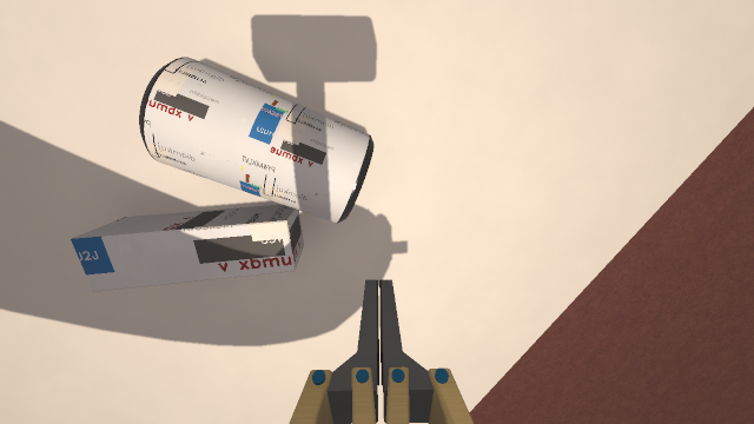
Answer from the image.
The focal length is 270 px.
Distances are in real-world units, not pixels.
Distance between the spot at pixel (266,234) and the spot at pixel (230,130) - 7 centimeters
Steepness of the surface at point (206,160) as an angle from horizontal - 28°
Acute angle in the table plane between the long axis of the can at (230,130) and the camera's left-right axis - 23°
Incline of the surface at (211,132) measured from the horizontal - 3°
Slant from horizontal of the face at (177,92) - 26°
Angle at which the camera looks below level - 72°
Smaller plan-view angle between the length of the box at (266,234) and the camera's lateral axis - 3°
